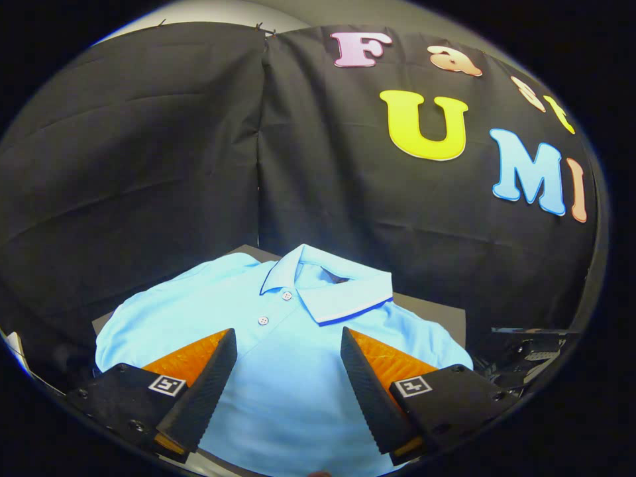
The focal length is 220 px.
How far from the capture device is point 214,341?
0.11 metres

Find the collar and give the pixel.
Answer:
[329,288]

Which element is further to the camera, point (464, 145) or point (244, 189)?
point (244, 189)

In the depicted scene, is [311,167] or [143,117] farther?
[311,167]

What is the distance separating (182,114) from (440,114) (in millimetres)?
897

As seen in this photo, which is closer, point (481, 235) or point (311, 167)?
point (481, 235)

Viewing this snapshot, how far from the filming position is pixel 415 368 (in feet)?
0.27

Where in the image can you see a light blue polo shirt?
[289,371]

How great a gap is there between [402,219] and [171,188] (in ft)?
2.69

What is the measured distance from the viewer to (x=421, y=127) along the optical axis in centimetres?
62.2

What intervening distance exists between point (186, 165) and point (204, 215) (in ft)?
0.74

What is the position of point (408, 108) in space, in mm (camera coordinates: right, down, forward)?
(348, -549, 612)

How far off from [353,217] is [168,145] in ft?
2.43

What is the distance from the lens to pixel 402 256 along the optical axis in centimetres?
79.6

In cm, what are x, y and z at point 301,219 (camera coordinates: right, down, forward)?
(-7.0, -9.2, 91.3)

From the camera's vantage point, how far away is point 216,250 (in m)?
0.81

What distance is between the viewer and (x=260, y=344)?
169 millimetres

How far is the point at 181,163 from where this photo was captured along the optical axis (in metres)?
0.58

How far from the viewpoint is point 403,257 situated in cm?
79.4
